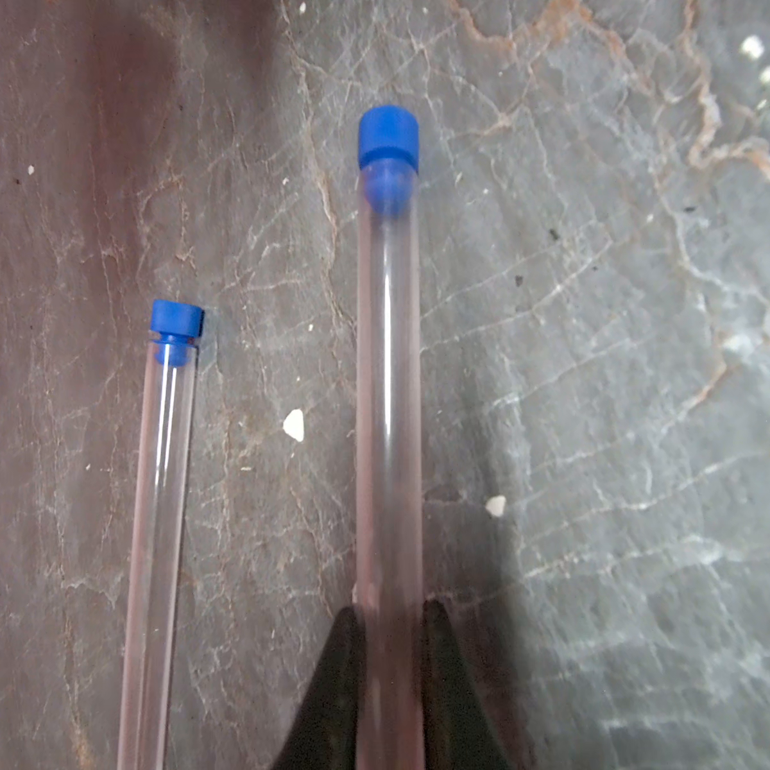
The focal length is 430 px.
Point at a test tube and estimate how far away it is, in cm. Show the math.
Pixel: (387, 319)
Edge pixels: (356, 437), (420, 437)
Size in the image = 420 - 356 = 64 px
Actual size ≈ 1.4 cm
Depth = focal length × actual size / size in the image = 430 × 1.4 / 64 = 9.4 cm
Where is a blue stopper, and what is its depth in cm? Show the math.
Pixel: (387, 124)
Edge pixels: (359, 135), (418, 139)
Size in the image = √((418 - 359)² + (139 - 135)²) = 59 px
Actual size ≈ 1.5 cm
Depth = focal length × actual size / size in the image = 430 × 1.5 / 59 = 10.9 cm
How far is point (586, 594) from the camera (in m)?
0.087
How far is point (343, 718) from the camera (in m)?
0.066
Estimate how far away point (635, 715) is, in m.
0.082
